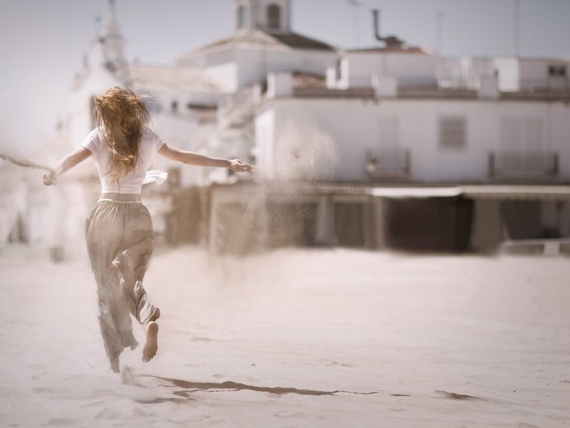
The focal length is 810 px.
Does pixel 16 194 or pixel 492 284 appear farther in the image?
pixel 492 284

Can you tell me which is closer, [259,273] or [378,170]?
[259,273]

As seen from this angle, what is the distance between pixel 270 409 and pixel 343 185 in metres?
25.6

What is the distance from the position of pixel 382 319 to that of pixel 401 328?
3.06 feet

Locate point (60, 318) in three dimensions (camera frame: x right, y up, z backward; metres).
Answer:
(-2.81, -1.31, -10.02)

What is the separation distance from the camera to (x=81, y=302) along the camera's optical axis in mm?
12554

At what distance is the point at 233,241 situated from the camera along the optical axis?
91.3 ft

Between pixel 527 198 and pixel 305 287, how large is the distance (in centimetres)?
1558

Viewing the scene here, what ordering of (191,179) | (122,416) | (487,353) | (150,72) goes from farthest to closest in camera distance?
1. (150,72)
2. (191,179)
3. (487,353)
4. (122,416)

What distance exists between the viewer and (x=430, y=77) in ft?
116

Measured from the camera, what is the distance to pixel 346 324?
9.66 meters

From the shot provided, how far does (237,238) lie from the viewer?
27.7m

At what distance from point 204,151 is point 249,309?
3126 cm

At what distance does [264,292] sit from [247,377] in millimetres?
8472

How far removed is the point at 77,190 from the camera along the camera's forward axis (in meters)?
34.3

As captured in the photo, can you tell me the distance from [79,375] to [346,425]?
2.21 meters

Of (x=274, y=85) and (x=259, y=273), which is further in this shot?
(x=274, y=85)

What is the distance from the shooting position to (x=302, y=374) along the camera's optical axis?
20.2 feet

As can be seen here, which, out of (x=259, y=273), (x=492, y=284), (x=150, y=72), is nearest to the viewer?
(x=492, y=284)

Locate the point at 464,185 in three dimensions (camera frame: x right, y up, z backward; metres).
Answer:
(6.93, 1.10, -31.41)

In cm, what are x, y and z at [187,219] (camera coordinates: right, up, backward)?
(-390, -23, -3216)

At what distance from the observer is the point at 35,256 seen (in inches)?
1261

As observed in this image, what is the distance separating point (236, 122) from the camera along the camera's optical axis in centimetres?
3808
